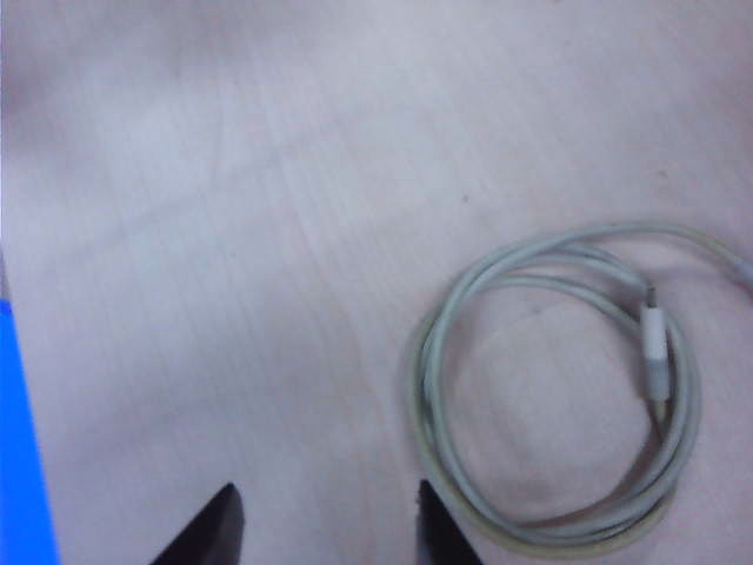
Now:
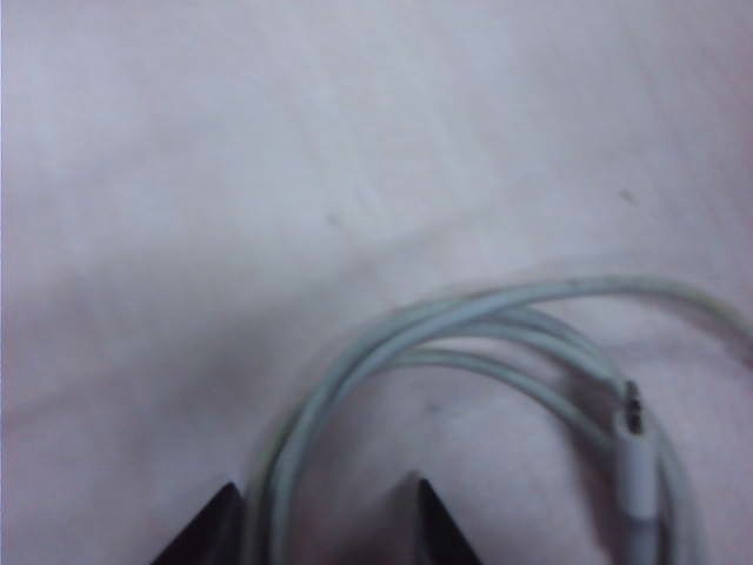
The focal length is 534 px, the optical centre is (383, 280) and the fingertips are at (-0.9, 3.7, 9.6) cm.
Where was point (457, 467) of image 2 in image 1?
[546, 347]
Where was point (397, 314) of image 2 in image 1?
[504, 247]
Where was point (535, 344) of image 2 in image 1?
[590, 267]
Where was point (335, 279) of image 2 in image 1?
[469, 235]
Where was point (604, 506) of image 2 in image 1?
[640, 372]
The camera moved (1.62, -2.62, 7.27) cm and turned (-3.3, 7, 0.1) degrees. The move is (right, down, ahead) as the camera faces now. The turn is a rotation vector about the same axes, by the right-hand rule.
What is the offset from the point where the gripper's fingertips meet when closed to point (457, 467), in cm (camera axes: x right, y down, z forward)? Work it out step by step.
Same point in image 1: (546, 347)
Lens distortion: small
With the camera's turn undone = (546, 347) rotated by (3.3, -7, -0.1) degrees = (476, 314)
Shift in y = 314 - 467 = -153 px
Pixels from centre = 314 - 280 = 34 px
Depth = (focal length * move down - pixels from centre * move ahead) / shift = (534 * (-2.62) - 34 * 7.27) / (-153) = (-1399.08 - 247.18) / (-153) = -1646.26 / (-153) = 10.8 cm
Right of the camera = (x - centre x) * depth / focal length = (457 - 383) * 10.8 / 534 = 1.5 cm
Down from the camera = (y - centre y) * depth / focal length = (467 - 280) * 10.8 / 534 = 3.8 cm
Offset = (right, down, depth) - fingertips = (1.5, 3.8, 10.8) - (-0.9, 3.7, 9.6) = (2.4, 0.1, 1.2) cm
Is that point where the fingertips would close? maybe
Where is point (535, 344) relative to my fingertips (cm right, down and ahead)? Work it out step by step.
Same point in image 1: (590, 267)
Lens distortion: small
With the camera's turn undone = (590, 267) rotated by (3.3, -7, -0.1) degrees = (518, 237)
Shift in y = 237 - 344 = -107 px
Pixels from centre = 237 - 280 = -43 px
Depth = (focal length * move down - pixels from centre * move ahead) / shift = (534 * (-2.62) - (-43) * 7.27) / (-107) = (-1399.08 - (-312.61)) / (-107) = -1086.47 / (-107) = 10.2 cm
Right of the camera = (x - centre x) * depth / focal length = (535 - 383) * 10.2 / 534 = 2.9 cm
Down from the camera = (y - centre y) * depth / focal length = (344 - 280) * 10.2 / 534 = 1.2 cm
Offset = (right, down, depth) - fingertips = (2.9, 1.2, 10.2) - (-0.9, 3.7, 9.6) = (3.8, -2.5, 0.6) cm
Is that point where the fingertips would close? no
